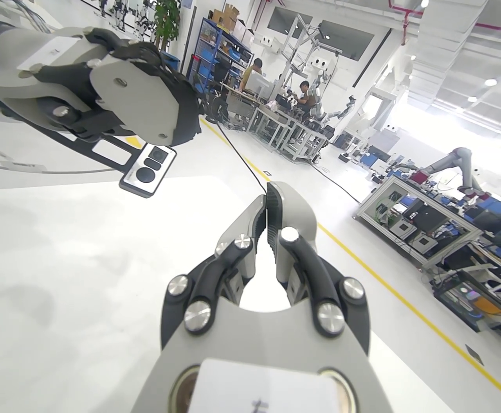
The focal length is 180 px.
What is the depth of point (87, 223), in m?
0.351
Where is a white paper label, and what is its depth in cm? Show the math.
Location: (227, 386)
Endpoints: (195, 385), (335, 385)
Size in pixels = 335 − 195 = 140 px
Actual size ≈ 3.4 cm
Depth = focal length × actual size / size in pixels = 180 × 3.4 / 140 = 4.4 cm
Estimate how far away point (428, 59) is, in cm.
409.7
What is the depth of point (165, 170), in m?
0.214
